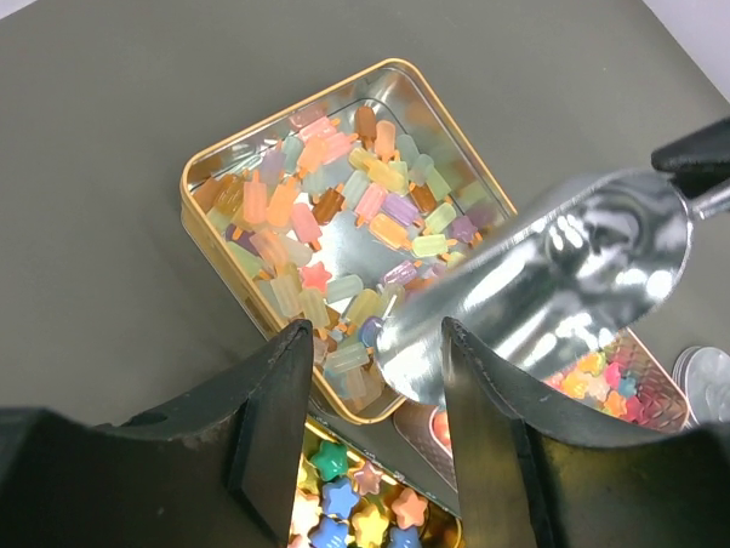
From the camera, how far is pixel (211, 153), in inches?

approx. 10.9in

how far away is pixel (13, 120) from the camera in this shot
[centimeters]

approx. 28.1cm

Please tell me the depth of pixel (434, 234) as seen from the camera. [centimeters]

approx. 35.8cm

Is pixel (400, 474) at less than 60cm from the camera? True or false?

true

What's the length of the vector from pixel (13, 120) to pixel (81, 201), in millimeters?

approx. 61mm

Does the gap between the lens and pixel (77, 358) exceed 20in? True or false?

false

